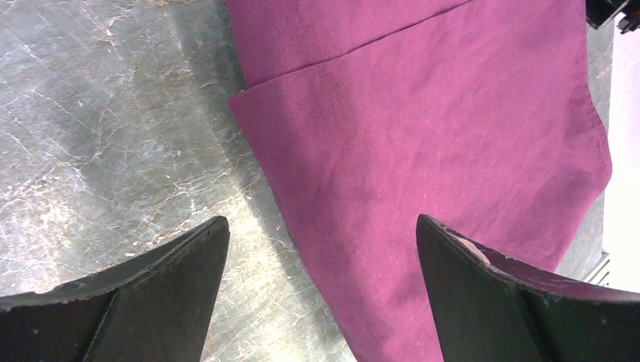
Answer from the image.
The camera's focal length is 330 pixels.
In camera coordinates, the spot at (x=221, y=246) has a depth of 0.14 meters.
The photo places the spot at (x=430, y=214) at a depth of 0.25 meters.
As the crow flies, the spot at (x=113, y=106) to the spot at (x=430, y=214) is 0.22 meters.
